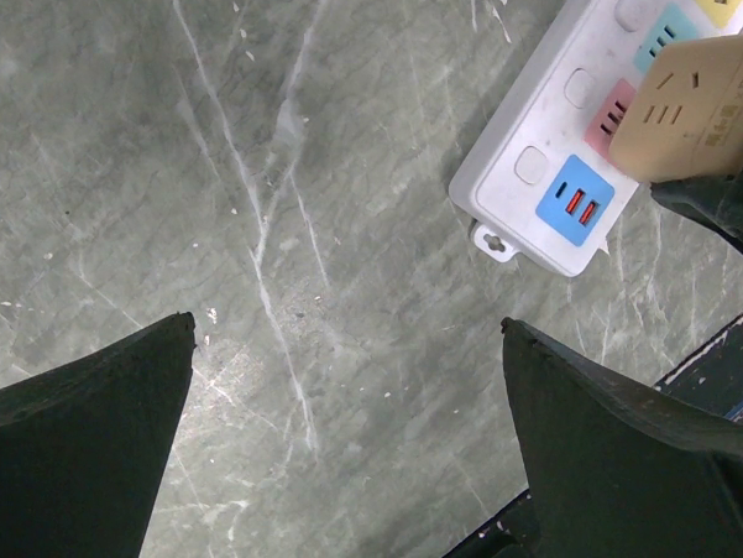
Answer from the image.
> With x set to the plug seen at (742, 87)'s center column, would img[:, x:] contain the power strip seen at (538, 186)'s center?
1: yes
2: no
2: no
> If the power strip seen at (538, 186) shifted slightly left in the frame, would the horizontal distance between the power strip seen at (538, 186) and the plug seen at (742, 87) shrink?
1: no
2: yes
1: no
